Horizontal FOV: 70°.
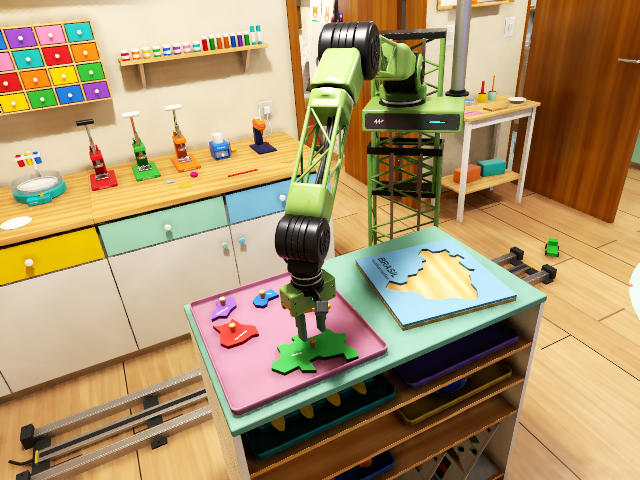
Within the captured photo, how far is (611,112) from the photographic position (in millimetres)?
2782

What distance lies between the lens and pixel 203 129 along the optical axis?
8.074ft

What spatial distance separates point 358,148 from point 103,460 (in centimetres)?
280.2

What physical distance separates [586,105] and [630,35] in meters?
0.452

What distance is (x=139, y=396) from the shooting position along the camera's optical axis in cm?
193.3

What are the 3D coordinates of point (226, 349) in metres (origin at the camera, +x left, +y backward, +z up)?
(0.215, -1.060, -0.252)

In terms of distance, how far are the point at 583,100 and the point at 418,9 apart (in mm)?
1208

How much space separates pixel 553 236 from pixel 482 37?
1.368 metres

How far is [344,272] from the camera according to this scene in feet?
4.302

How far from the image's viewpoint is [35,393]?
2.039 metres

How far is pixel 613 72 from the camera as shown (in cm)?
270.8

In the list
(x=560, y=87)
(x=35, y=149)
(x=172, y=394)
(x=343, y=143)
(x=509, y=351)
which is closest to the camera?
(x=343, y=143)

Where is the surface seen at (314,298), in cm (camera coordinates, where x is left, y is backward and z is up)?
(1.1, -90.4, -11.5)

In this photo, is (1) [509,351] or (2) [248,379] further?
(1) [509,351]

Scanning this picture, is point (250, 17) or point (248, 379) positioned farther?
point (250, 17)

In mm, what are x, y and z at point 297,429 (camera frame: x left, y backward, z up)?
(51, -1040, -428)

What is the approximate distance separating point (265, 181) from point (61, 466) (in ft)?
4.399

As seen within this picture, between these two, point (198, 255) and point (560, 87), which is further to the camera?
point (560, 87)

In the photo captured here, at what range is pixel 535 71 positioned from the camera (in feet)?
10.428

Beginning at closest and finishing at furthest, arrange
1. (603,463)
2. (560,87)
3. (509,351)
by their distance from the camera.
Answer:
(509,351) → (603,463) → (560,87)

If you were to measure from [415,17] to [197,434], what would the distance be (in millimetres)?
2529

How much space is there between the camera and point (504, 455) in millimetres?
1488

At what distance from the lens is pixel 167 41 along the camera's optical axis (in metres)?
2.210
